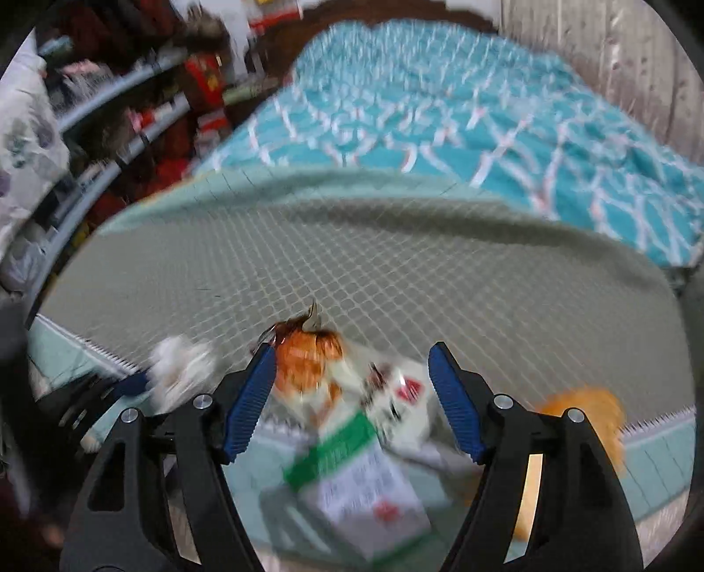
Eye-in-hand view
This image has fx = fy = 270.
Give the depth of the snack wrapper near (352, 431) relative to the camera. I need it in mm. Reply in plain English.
The snack wrapper near (352, 431) is at a depth of 149 millimeters.

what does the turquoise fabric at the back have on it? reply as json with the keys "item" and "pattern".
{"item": "turquoise fabric", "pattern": "pale branching lines"}

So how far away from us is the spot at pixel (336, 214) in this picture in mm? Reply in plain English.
The spot at pixel (336, 214) has a depth from the camera of 275 millimeters.

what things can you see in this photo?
there's a black gripper with blue pads, some packets, a shiny orange item, a yellow-orange item, a crumpled white thing, a bed with covers and some cluttered shelves.

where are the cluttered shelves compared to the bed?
the shelves are next to the bed, on its left side.

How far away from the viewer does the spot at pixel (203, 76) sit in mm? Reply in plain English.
The z-distance from the camera to the spot at pixel (203, 76) is 1164 millimeters.

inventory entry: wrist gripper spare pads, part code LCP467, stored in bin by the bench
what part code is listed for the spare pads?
the part code listed for the spare pads is LCP467.

